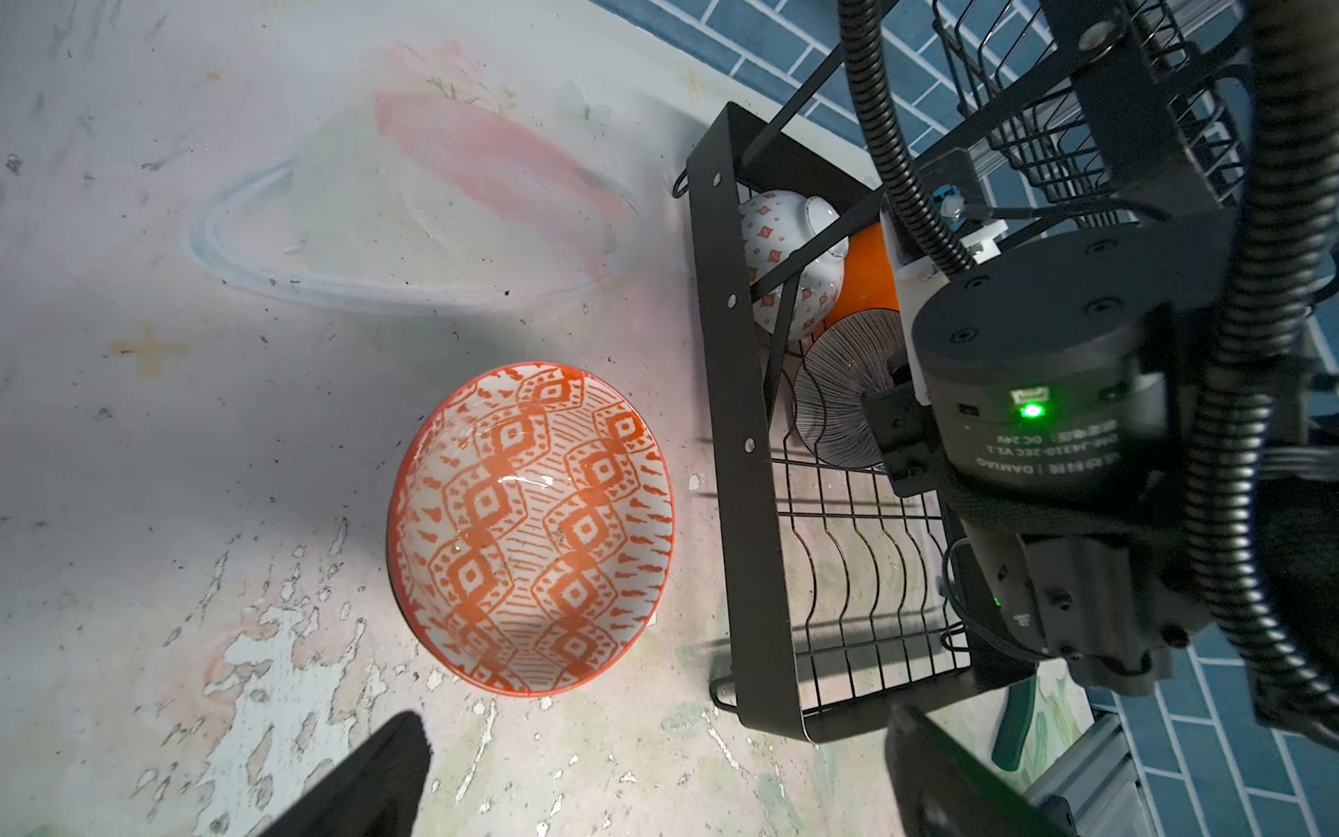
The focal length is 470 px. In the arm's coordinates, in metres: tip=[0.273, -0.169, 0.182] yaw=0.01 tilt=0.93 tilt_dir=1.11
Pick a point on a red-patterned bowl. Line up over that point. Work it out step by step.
Red-patterned bowl: at (532, 507)
Where the gripper would land: (513, 688)
Error right in the picture: about 0.015 m
Error up in the picture: about 0.069 m
Picture right, in the arm's axes = (cos(yaw), sin(yaw)) = (cos(0.01), sin(0.01)) = (1.000, 0.010)
Picture up, in the arm's axes = (-sin(yaw), cos(yaw)) = (-0.010, 1.000)
Move = error right * picture right + error up * picture up = 0.015 * (1.000, 0.010) + 0.069 * (-0.010, 1.000) = (0.014, 0.069) m
New position = tip + move = (0.273, -0.169) + (0.014, 0.069) = (0.287, -0.100) m
Distance to move = sqrt(0.014^2 + 0.069^2) = 0.070 m
Already lined up (within 0.02 m)? 0.070 >= 0.02, so no
